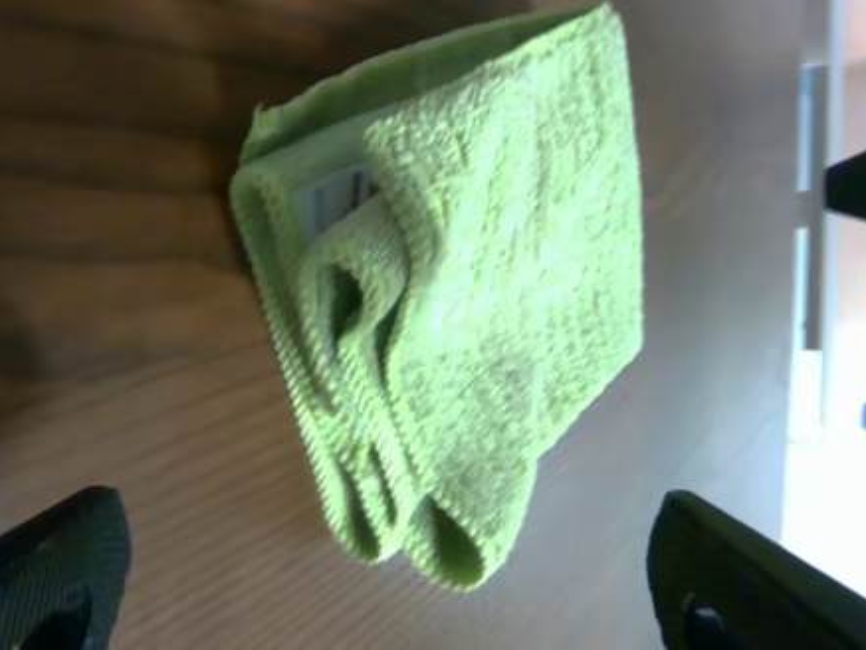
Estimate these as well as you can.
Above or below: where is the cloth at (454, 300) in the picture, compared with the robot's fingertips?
above
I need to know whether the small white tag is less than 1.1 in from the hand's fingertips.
no
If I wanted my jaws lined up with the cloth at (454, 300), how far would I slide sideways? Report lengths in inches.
right 0.7
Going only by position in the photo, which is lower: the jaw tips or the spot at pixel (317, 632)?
the spot at pixel (317, 632)
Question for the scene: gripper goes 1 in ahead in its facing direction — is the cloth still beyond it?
yes
